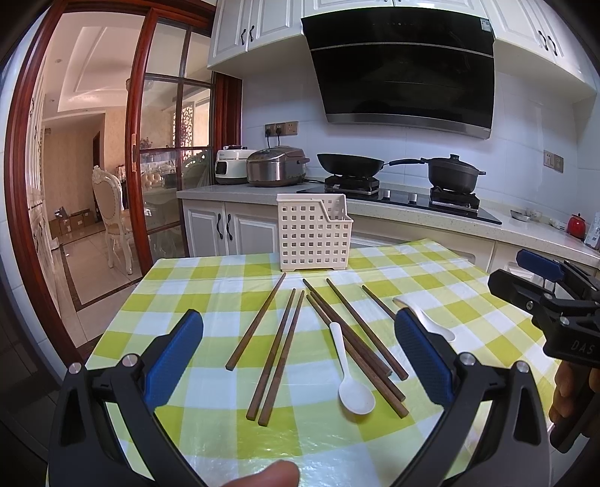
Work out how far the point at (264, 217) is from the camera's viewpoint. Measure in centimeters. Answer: 96.0 cm
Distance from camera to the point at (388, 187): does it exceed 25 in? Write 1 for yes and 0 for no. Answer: 1
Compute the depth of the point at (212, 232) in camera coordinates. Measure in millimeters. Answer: 1160 mm
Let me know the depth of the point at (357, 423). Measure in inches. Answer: 6.6 in
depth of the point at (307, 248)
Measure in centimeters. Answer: 45.6 cm
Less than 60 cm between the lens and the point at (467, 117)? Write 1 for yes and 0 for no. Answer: 0
